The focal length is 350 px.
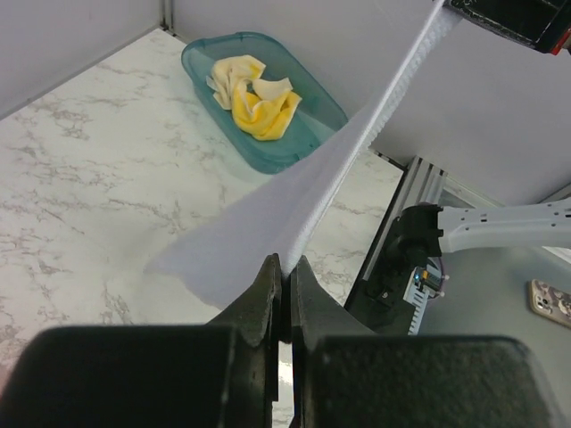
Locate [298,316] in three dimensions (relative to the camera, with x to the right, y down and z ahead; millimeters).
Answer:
(2, 23, 82)

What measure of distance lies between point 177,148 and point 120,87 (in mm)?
197

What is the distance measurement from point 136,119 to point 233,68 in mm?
240

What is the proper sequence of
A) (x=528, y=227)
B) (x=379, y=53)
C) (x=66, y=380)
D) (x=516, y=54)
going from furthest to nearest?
(x=379, y=53) > (x=516, y=54) > (x=528, y=227) > (x=66, y=380)

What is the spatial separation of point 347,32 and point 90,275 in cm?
67.0

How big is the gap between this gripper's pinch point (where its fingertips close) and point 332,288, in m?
0.497

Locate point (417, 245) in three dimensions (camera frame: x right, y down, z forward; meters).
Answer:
(0.210, 0.051, 0.582)

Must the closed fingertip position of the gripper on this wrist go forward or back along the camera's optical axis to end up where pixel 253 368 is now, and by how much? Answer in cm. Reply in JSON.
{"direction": "back", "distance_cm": 10.0}

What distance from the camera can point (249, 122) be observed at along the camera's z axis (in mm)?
733

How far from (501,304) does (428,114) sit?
42.9 centimetres

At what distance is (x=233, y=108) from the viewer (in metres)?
0.748

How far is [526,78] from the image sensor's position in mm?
641

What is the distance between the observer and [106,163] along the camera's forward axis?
63.7 cm

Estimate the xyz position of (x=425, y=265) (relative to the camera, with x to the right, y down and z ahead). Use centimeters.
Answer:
(23.4, 8.7, 60.8)

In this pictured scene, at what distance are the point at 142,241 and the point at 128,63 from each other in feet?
1.459

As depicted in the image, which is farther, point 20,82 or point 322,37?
point 322,37

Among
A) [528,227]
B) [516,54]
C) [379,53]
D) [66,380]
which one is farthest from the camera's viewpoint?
[379,53]

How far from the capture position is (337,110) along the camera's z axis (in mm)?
763

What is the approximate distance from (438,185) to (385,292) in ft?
1.093

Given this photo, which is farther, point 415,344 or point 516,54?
point 516,54

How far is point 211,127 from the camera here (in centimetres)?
74.3

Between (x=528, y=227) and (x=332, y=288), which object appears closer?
(x=528, y=227)

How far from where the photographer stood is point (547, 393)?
1.22 inches

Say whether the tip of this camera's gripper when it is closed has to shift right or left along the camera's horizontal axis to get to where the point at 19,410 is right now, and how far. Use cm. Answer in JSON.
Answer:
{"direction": "left", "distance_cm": 2.1}

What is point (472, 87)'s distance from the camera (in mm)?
696

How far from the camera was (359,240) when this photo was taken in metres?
0.695

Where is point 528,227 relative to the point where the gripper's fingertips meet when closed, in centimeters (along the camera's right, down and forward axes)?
(34.3, -0.1, 34.9)
